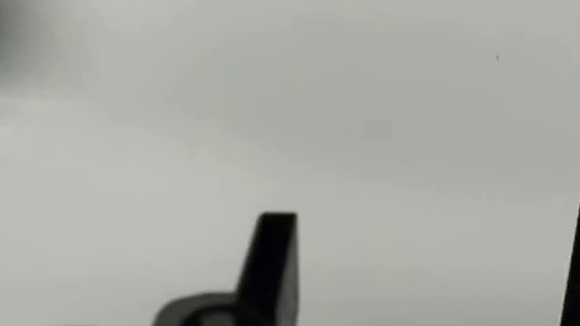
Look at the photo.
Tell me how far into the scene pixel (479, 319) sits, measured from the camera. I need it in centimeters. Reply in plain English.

I'd estimate 65.1 centimetres.

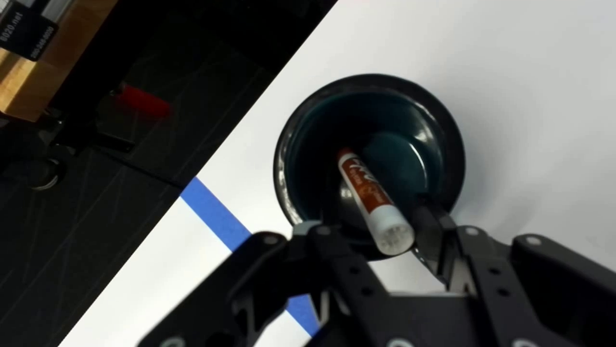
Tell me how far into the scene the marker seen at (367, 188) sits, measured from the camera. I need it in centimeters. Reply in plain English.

I'd estimate 18.9 centimetres.

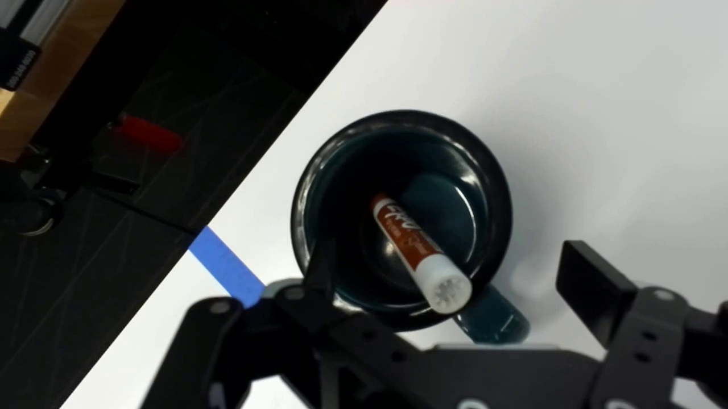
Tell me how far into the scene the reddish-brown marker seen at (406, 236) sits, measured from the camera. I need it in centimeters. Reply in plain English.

I'd estimate 20.1 centimetres.

